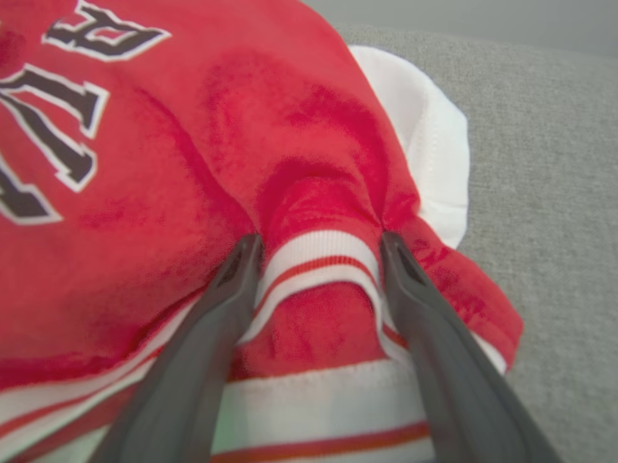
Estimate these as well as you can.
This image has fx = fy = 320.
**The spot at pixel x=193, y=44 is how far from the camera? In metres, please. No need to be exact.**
Roughly 0.11 meters

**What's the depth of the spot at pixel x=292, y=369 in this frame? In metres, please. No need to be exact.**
Roughly 0.08 meters

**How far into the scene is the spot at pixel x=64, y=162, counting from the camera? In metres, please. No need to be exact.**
Roughly 0.09 meters

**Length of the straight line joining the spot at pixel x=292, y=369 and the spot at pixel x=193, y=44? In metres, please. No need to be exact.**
Roughly 0.11 meters

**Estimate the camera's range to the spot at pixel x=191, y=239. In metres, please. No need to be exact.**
Roughly 0.09 meters

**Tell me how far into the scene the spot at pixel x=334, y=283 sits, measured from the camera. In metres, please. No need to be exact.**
Roughly 0.08 meters

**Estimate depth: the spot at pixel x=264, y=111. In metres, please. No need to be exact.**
Roughly 0.10 meters

